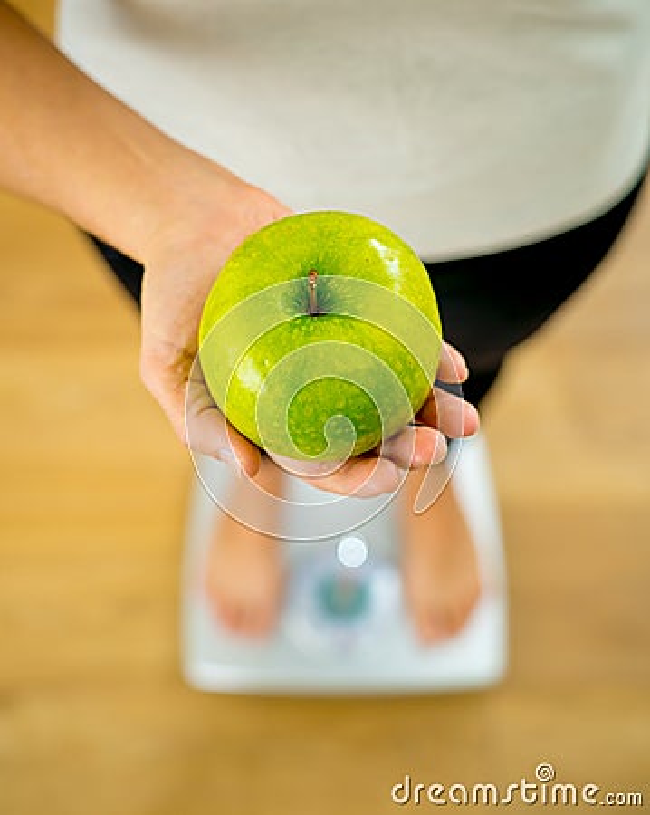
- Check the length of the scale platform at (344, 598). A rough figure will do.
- 0.3 meters
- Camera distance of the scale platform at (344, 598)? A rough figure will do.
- 1.4 meters
